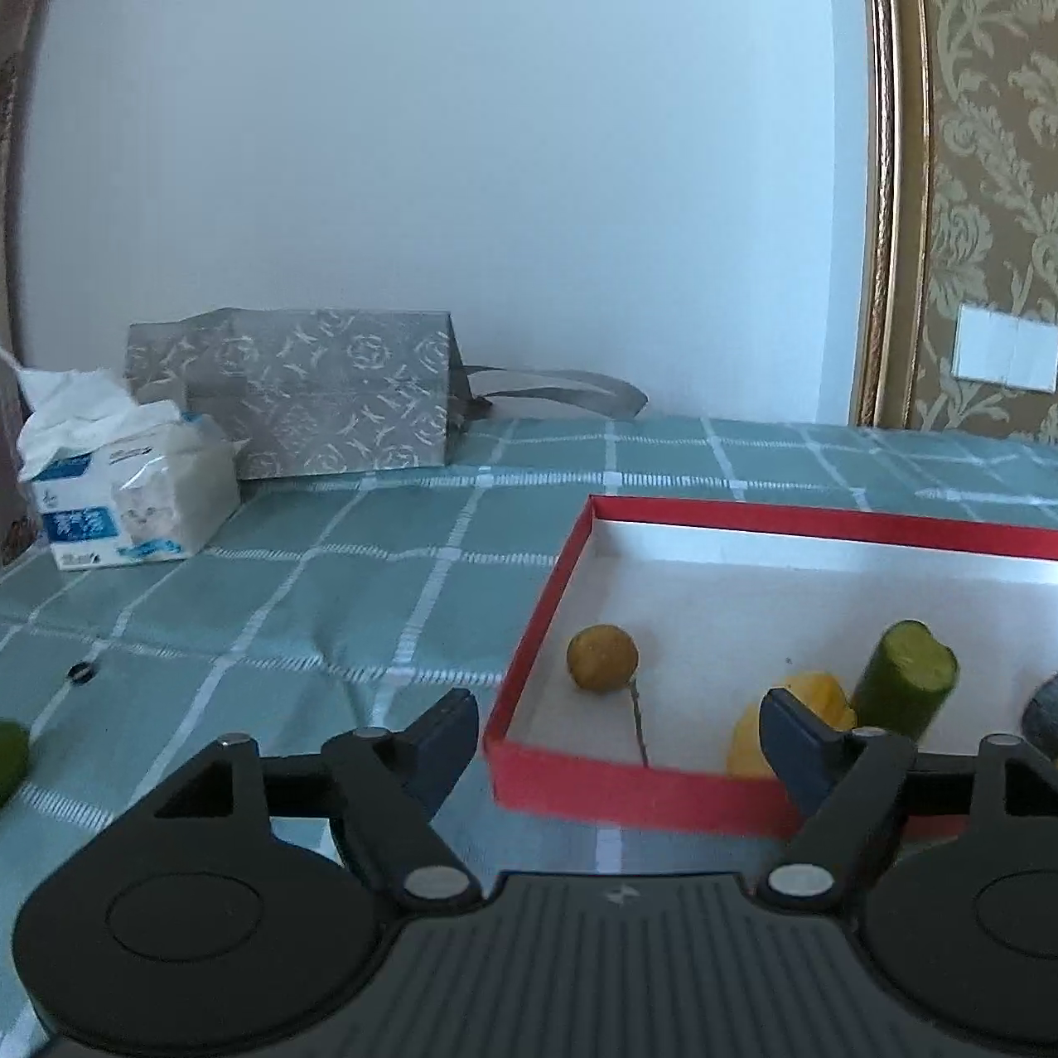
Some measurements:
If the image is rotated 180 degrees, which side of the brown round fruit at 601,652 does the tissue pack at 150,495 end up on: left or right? Right.
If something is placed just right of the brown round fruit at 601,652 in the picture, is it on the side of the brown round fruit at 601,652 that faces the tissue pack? No.
